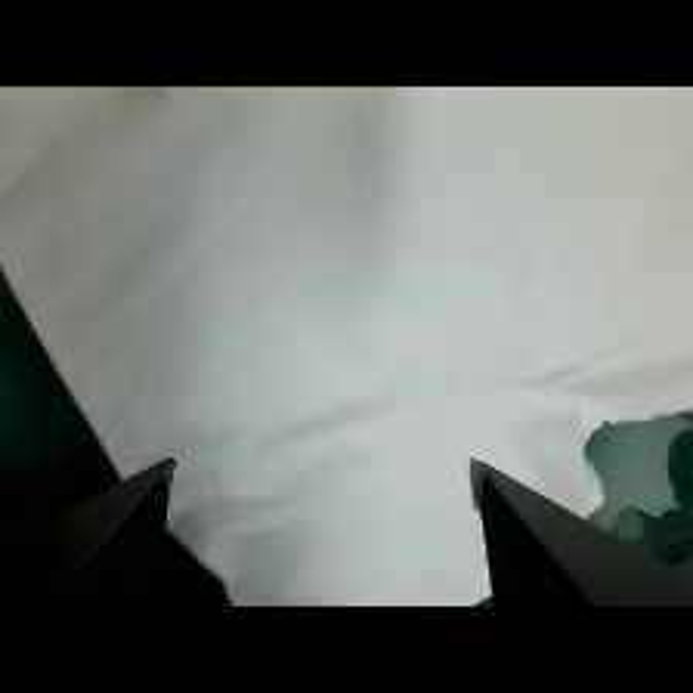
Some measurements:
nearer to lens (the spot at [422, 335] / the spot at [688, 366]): spot at [422, 335]
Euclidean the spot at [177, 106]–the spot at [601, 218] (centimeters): 18.3
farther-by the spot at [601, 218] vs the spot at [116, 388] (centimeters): 5.9
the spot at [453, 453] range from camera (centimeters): 34.5
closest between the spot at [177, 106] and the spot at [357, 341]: spot at [177, 106]
